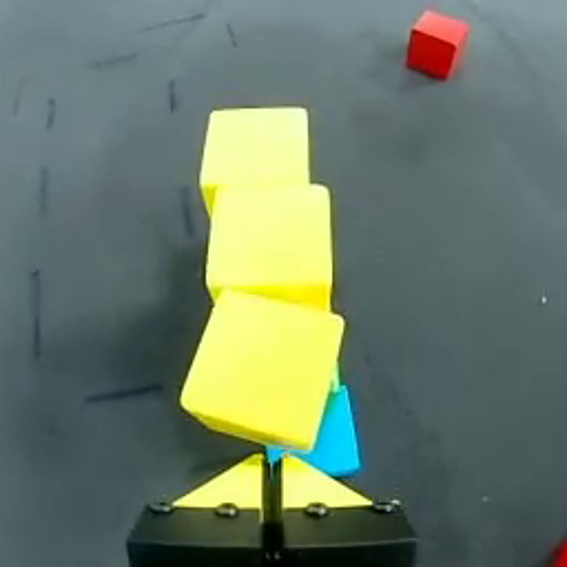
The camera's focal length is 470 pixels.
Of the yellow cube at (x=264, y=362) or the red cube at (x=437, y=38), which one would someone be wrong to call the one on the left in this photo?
the red cube
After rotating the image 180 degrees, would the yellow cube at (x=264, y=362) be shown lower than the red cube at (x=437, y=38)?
no
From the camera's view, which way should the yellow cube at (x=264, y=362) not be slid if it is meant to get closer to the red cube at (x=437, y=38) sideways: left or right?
left
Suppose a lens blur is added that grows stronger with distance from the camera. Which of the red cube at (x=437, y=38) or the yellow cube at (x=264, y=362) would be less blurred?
the yellow cube
